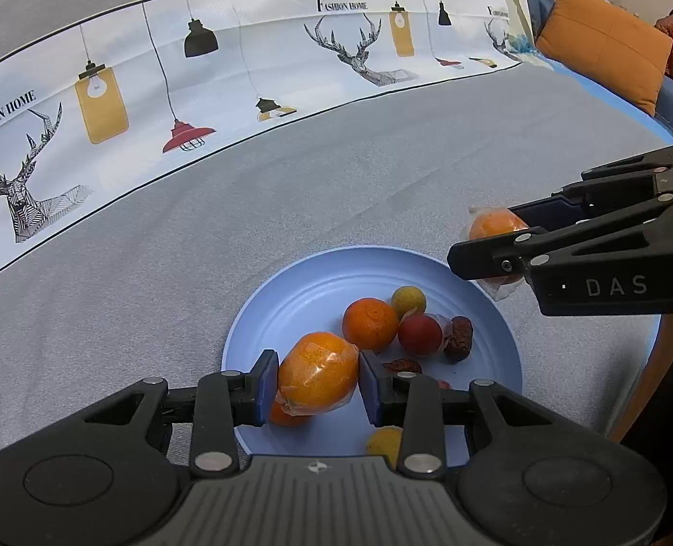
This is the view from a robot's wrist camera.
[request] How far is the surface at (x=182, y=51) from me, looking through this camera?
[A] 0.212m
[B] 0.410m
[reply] B
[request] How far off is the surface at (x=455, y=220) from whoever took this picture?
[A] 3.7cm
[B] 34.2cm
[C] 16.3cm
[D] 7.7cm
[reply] B
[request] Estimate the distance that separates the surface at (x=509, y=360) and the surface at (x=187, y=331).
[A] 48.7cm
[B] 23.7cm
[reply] B
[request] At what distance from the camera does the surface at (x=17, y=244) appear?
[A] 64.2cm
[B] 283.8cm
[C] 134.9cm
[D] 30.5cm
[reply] D
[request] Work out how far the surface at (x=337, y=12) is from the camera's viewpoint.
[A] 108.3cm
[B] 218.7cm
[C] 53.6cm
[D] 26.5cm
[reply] C
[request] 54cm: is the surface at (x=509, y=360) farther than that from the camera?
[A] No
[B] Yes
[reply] A
